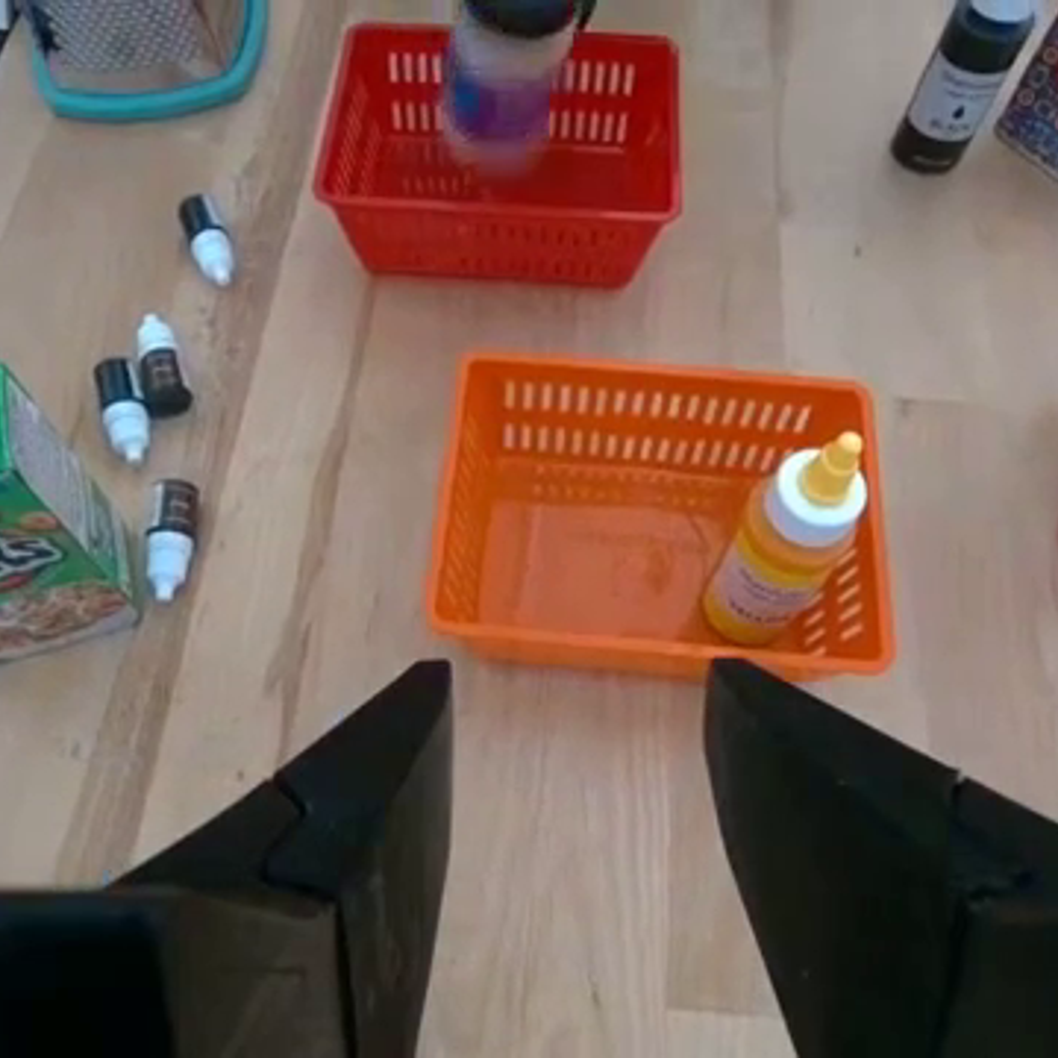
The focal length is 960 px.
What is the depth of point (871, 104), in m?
0.495
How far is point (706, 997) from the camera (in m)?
0.312
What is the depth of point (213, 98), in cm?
49.3
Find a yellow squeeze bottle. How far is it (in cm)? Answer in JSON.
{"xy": [789, 542], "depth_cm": 29.0}
